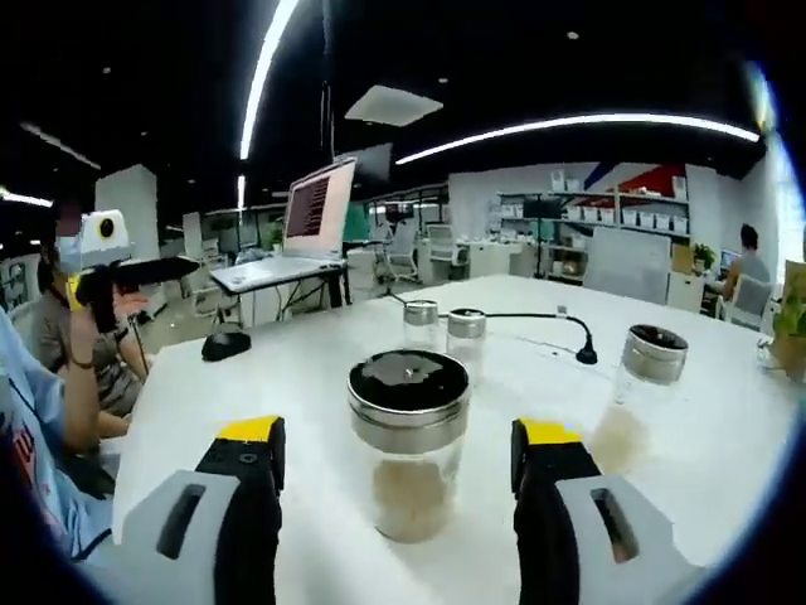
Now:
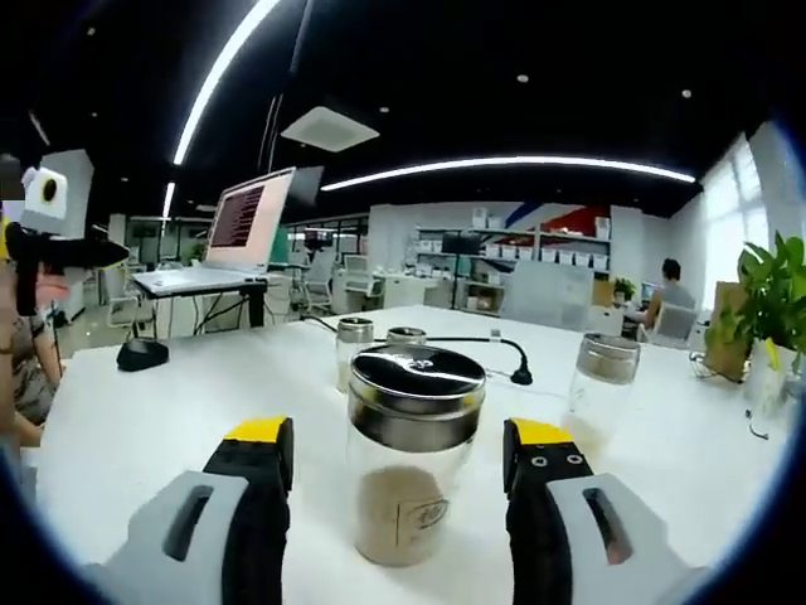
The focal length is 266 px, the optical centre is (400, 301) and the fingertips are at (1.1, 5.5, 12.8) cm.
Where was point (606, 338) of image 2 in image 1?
[658, 331]
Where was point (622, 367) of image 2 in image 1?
[666, 368]
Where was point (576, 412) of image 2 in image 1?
[622, 404]
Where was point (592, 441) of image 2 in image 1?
[635, 434]
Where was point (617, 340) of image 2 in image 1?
[667, 337]
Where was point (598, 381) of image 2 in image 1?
[642, 379]
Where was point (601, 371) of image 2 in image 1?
[644, 370]
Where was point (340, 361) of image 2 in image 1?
[408, 341]
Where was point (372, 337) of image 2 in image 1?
[435, 318]
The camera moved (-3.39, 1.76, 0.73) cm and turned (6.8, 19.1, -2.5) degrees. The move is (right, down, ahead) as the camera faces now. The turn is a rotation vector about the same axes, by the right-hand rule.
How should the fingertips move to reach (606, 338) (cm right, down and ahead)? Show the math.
Same point in image 1: (658, 331)
Lens distortion: too large to triangulate
Depth ≈ 16.5 cm
Right of the camera ≈ 16.6 cm
Down from the camera ≈ 3.0 cm
From the fingertips = (right, down, depth) - fingertips = (16.6, 3.0, 16.5) - (1.1, 5.5, 12.8) = (15.5, -2.5, 3.7) cm
Would closing now pinch that exact spot? no
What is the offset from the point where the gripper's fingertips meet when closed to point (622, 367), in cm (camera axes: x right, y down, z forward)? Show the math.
Same point in image 1: (666, 368)
Lens distortion: too large to triangulate
Depth ≈ 13.7 cm
Right of the camera ≈ 16.0 cm
Down from the camera ≈ 4.7 cm
From the fingertips = (right, down, depth) - fingertips = (16.0, 4.7, 13.7) - (1.1, 5.5, 12.8) = (14.9, -0.8, 0.9) cm
Would closing now pinch that exact spot? no
